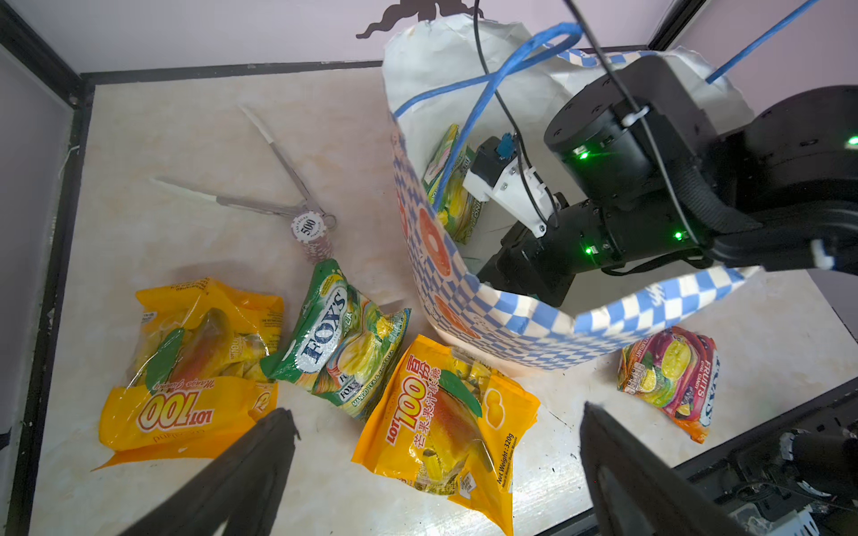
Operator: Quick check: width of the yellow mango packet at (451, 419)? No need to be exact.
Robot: Roughly 14 cm.
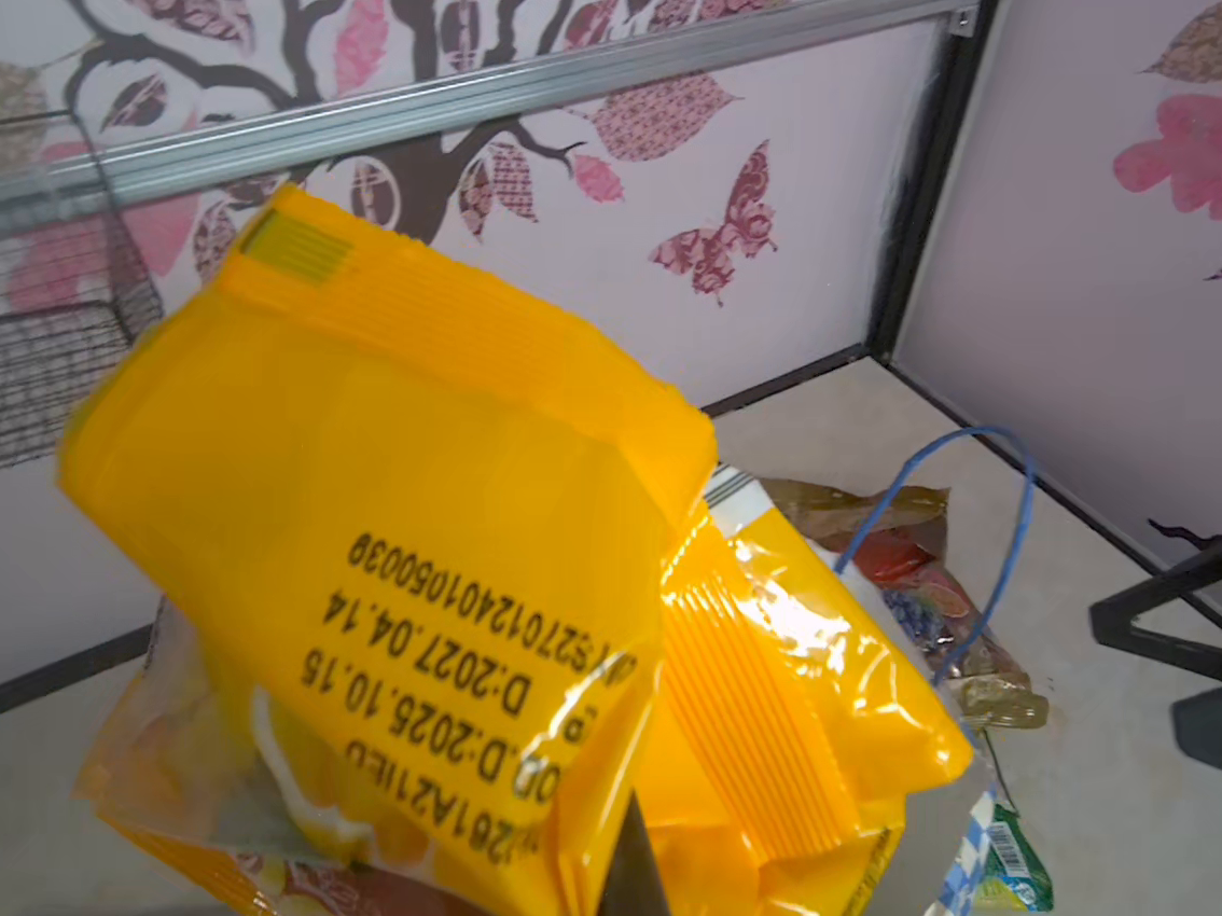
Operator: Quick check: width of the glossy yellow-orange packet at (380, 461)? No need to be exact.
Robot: Roughly 7 cm.
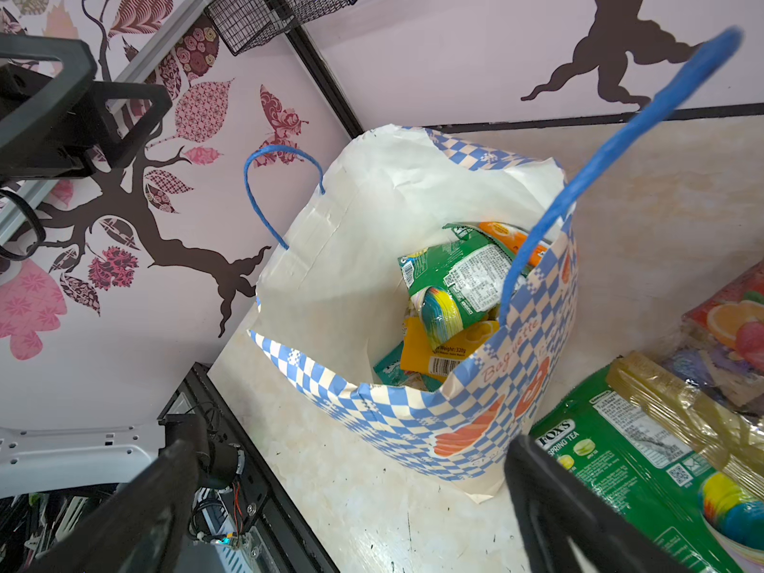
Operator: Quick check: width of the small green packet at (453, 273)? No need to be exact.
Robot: Roughly 12 cm.
